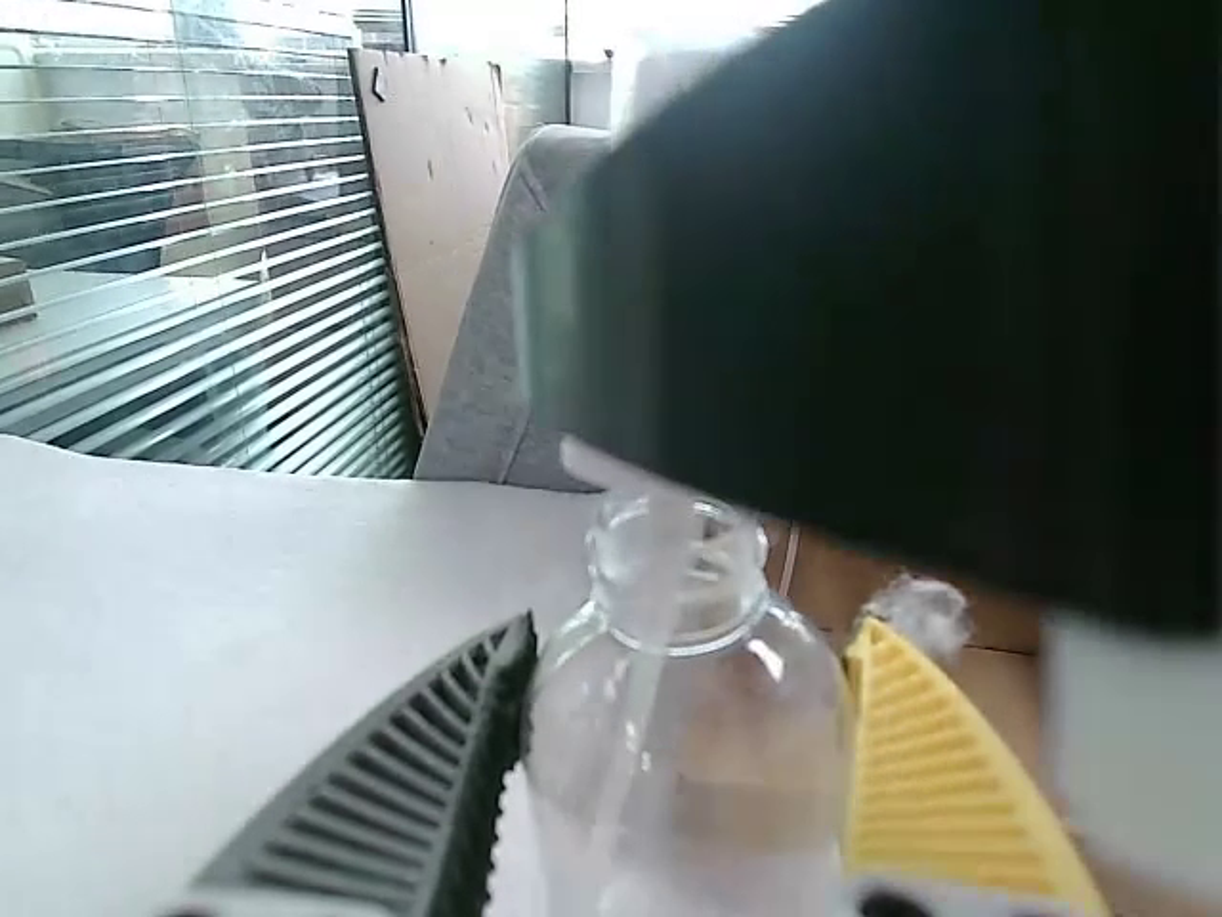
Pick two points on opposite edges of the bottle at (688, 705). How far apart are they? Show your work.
Real span ≈ 3.8 cm
Edge pixels: (529, 705), (848, 705)
Apparent span = 848 - 529 = 319 px
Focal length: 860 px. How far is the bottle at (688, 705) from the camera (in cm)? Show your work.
Depth = focal length × real span / apparent span = 860 × 3.8 / 319 = 10.2 cm
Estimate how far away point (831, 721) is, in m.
0.10
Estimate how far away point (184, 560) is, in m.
0.41
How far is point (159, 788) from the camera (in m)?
0.29
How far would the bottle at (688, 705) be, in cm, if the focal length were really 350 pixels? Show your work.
Depth = focal length × real span / apparent span = 350 × 3.8 / 319 = 4.2 cm
